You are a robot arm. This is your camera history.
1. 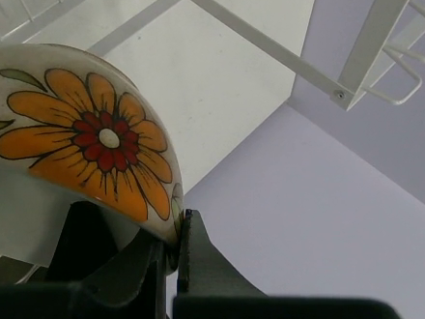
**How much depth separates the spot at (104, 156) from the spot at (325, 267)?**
about 0.738 m

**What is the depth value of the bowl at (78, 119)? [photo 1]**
about 0.100 m

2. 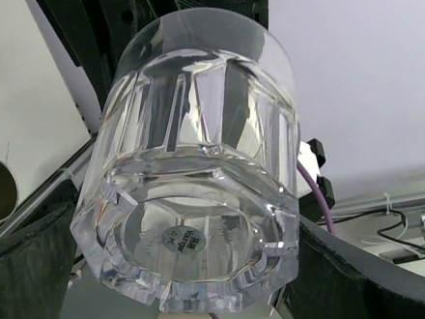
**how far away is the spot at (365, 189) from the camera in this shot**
about 0.828 m

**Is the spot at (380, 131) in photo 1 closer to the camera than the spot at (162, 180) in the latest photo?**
no

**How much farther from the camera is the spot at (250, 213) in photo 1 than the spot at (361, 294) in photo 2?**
0.820 m

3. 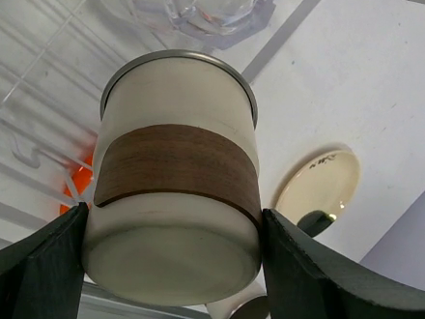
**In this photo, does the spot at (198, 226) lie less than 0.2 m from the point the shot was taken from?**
yes

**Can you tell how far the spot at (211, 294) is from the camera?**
about 0.137 m

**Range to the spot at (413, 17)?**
about 0.468 m

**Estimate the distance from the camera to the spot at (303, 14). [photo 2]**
about 0.680 m

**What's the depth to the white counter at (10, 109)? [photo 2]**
about 0.580 m

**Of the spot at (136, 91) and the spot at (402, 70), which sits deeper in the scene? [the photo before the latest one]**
the spot at (402, 70)

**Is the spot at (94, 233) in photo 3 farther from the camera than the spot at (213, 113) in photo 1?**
no

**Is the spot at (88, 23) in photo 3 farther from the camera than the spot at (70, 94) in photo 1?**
yes

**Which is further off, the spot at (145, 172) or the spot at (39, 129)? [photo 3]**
the spot at (39, 129)

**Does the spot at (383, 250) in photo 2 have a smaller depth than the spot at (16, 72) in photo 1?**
no

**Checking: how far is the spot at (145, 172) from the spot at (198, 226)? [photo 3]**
about 0.024 m

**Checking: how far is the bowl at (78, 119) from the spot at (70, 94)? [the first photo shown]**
about 0.009 m

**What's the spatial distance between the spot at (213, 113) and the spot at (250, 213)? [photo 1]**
about 0.299 m

